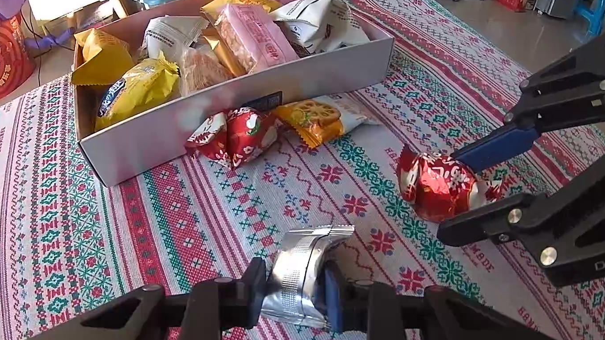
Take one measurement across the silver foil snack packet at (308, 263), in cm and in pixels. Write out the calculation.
True size ≈ 4.7 cm
Edge pixels: (291, 323), (319, 227)
Apparent size = sqrt((319 - 291)^2 + (323 - 227)^2) = 100 px
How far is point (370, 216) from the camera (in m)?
0.191
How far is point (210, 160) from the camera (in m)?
0.217
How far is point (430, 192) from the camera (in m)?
0.164
